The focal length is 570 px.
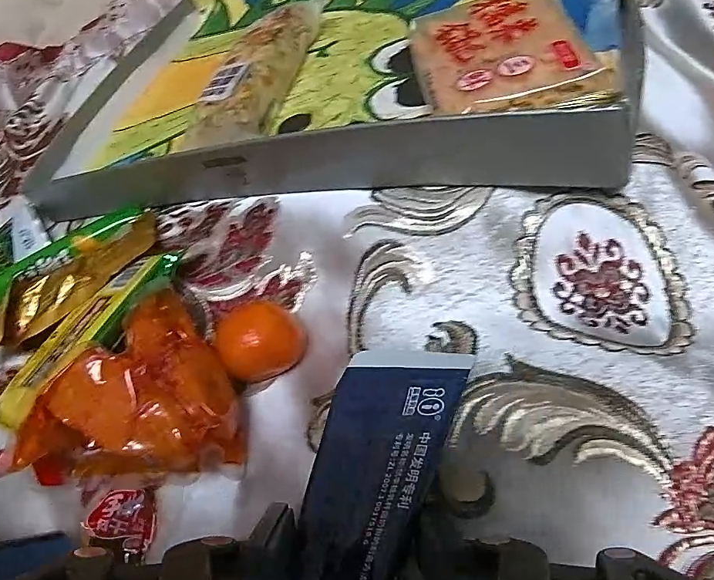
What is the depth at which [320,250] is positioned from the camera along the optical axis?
23.8 centimetres

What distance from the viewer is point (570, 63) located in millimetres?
213

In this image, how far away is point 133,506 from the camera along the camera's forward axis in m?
0.192

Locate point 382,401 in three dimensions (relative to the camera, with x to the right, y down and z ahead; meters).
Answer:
(0.006, 0.028, 0.146)

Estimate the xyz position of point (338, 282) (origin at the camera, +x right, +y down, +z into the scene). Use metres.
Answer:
(-0.007, -0.003, 0.230)

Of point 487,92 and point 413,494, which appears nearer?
point 413,494

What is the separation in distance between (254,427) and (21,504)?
11.3 centimetres

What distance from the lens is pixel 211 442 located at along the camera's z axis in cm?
18.2

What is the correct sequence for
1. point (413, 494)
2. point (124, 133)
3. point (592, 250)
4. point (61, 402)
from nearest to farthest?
1. point (413, 494)
2. point (61, 402)
3. point (592, 250)
4. point (124, 133)

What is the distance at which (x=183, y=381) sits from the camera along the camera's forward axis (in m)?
0.184

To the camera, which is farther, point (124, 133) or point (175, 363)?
point (124, 133)

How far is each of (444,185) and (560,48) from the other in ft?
0.264

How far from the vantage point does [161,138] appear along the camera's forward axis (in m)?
0.354

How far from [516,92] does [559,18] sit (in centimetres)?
6.2

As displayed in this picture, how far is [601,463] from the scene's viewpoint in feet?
0.488

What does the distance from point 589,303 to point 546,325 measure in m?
0.021

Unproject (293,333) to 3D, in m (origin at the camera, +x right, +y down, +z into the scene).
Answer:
(-0.024, 0.016, 0.214)

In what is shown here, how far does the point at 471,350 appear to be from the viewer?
0.614 feet

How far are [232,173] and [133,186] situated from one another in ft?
0.223

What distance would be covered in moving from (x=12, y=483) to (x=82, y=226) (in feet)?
0.541

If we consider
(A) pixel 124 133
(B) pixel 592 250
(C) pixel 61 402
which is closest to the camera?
(C) pixel 61 402

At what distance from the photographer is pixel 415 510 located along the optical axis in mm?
126
